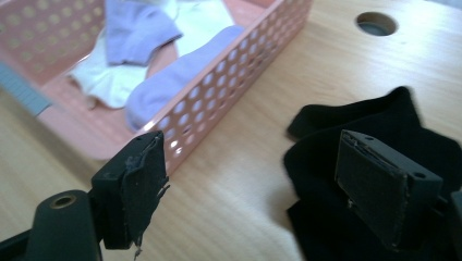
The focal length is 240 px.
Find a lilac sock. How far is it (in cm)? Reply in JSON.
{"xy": [142, 29], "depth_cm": 28.2}
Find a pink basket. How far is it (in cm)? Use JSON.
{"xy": [50, 28], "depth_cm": 24.3}
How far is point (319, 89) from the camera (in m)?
0.249
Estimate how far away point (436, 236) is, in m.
0.060
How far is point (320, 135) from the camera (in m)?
0.153
